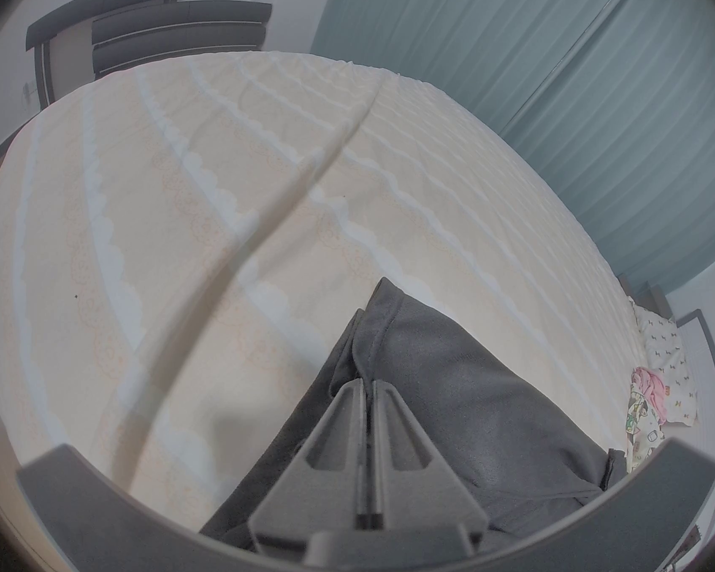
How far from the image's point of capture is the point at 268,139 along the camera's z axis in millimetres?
171

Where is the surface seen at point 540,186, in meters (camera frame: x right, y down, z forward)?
(0.657, -0.349, 0.585)

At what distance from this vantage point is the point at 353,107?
27.1 cm

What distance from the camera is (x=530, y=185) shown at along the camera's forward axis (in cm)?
49.7

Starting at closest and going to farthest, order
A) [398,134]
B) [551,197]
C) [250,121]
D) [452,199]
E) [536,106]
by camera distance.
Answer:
1. [250,121]
2. [452,199]
3. [398,134]
4. [551,197]
5. [536,106]

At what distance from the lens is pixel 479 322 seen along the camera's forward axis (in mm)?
162

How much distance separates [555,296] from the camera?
0.802ft

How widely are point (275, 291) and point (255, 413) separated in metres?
0.06

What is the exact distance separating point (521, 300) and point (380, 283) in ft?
0.57

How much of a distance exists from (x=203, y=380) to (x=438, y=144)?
42.6 centimetres

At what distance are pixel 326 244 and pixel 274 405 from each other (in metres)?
0.10

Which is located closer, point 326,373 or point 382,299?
point 326,373

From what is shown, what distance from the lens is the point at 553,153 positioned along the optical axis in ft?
2.73

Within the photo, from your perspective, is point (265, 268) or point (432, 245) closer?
point (265, 268)

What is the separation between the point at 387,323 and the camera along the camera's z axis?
0.398ft

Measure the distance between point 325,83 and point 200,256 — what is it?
1.309ft

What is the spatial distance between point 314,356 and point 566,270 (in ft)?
1.55

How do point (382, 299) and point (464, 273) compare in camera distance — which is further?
point (464, 273)

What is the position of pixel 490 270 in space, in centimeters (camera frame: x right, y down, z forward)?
(13.5, -1.4, 20.0)

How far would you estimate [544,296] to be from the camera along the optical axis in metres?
0.23

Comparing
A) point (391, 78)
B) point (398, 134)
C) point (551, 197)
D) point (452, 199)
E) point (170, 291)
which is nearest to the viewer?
point (170, 291)

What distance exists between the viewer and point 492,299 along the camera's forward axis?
182 millimetres

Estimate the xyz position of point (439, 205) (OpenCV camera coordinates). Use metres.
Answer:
(0.087, -0.085, 0.215)
